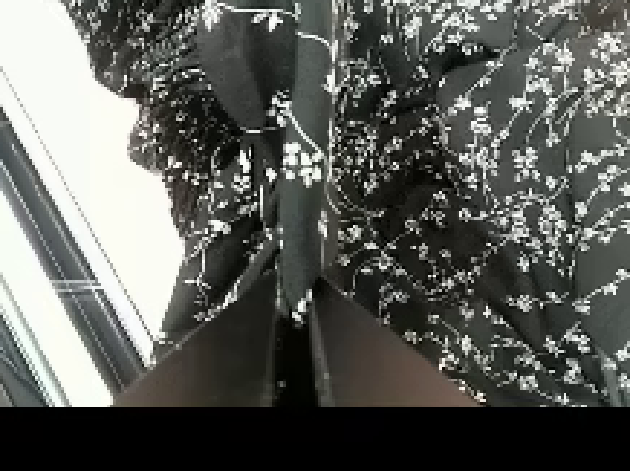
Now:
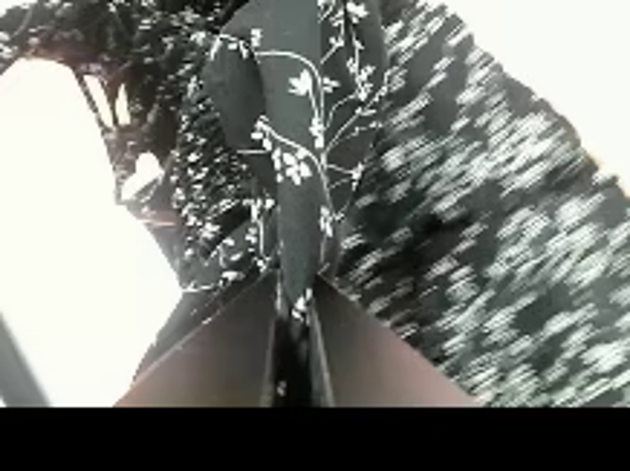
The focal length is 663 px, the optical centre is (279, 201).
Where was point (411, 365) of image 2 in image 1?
on the gripper
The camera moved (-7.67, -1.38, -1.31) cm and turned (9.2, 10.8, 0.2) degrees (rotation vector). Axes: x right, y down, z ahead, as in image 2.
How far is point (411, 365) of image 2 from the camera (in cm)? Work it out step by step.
Same point in image 1: it moves with the camera, so can't triangulate
Depth ≈ 11.9 cm
